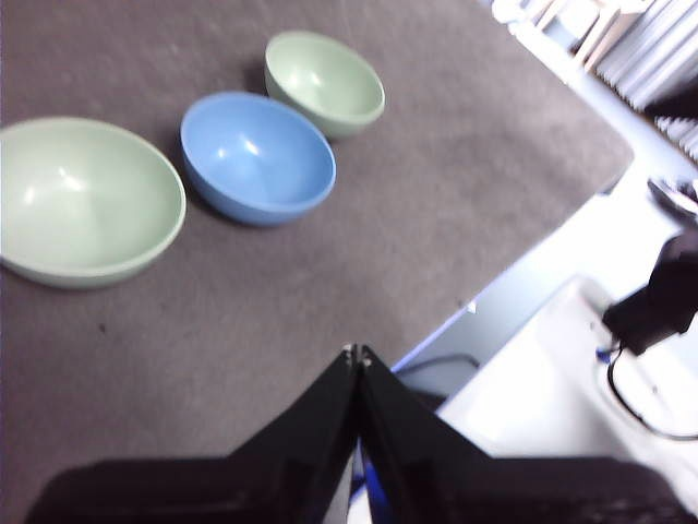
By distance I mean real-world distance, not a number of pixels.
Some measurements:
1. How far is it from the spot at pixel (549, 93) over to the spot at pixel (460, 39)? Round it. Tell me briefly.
approx 19 centimetres
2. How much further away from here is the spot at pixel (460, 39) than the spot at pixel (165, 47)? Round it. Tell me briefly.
I'd say 33 centimetres.
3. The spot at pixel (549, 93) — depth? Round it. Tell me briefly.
Estimated at 89 centimetres.
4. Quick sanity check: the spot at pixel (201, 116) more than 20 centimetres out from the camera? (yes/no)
Yes.
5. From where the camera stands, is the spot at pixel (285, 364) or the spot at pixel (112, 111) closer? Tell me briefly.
I'd say the spot at pixel (285, 364).
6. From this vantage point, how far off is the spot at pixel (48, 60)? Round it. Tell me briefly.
Depth: 46 centimetres.
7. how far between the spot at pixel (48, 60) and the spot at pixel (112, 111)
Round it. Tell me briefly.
approx 8 centimetres
